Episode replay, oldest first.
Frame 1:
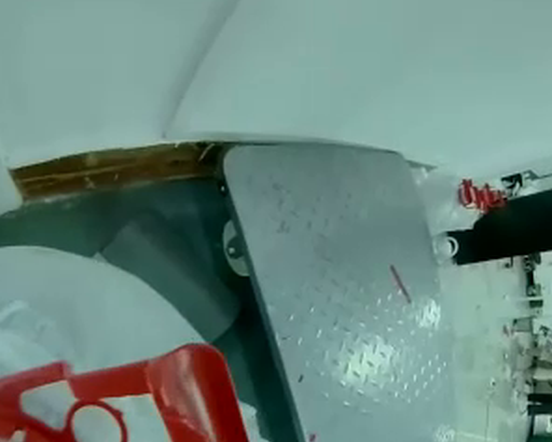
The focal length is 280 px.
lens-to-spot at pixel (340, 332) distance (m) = 0.519
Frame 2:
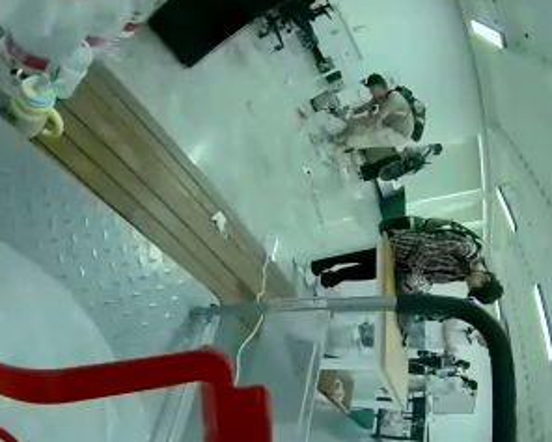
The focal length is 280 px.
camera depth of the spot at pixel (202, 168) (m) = 1.621
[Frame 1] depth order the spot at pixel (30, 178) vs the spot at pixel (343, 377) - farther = spot at pixel (343, 377)
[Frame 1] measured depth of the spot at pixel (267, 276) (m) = 0.465
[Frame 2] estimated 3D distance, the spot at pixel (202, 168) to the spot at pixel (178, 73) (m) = 0.666
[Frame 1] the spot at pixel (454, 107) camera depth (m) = 0.646
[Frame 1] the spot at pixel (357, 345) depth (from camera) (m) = 0.534
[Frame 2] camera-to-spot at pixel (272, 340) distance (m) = 0.515
